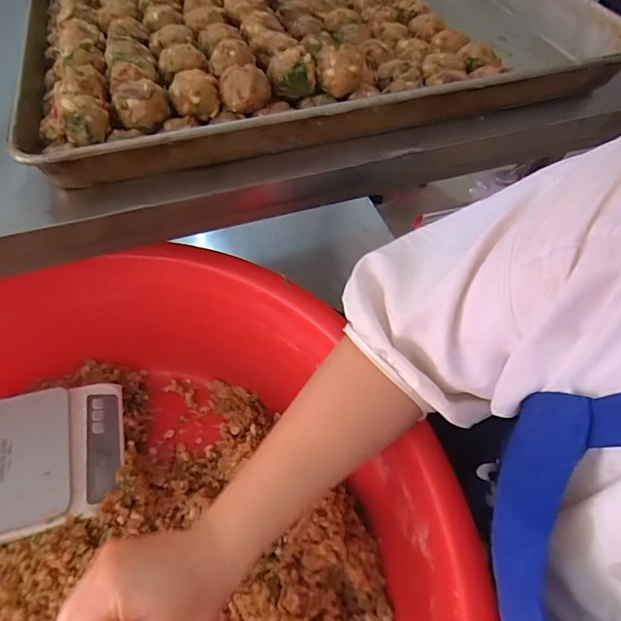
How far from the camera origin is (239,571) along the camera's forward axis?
1.013ft

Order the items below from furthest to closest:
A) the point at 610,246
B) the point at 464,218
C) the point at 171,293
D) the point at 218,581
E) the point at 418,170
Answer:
1. the point at 171,293
2. the point at 418,170
3. the point at 464,218
4. the point at 218,581
5. the point at 610,246

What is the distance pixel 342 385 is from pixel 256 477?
0.10 meters

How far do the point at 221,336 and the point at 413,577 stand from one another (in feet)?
1.01

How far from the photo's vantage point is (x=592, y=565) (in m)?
0.22

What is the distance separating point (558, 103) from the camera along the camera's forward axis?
0.46m

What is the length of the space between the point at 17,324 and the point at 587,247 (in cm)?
54.6

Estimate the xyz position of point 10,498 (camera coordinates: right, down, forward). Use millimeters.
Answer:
(-306, 190, 436)

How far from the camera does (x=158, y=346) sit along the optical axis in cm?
56.3

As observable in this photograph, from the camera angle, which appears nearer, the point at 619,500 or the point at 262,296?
the point at 619,500

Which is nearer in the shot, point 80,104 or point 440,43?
point 80,104

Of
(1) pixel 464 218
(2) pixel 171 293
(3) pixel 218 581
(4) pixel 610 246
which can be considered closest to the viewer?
(4) pixel 610 246

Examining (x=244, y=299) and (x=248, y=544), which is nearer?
(x=248, y=544)

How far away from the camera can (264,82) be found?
0.35 meters

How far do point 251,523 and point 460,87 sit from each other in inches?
15.51

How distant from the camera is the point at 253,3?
1.387ft

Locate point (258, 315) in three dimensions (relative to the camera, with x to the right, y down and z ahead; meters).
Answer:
(-0.060, 0.005, 0.486)

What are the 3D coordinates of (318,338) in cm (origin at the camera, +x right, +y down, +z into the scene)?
(0.7, 2.7, 44.7)

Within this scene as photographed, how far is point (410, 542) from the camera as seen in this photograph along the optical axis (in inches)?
15.36

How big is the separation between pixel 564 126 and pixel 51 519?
2.170 ft

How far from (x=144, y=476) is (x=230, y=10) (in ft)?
1.71

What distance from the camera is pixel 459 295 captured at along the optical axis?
0.29 m

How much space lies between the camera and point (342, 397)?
35.9cm
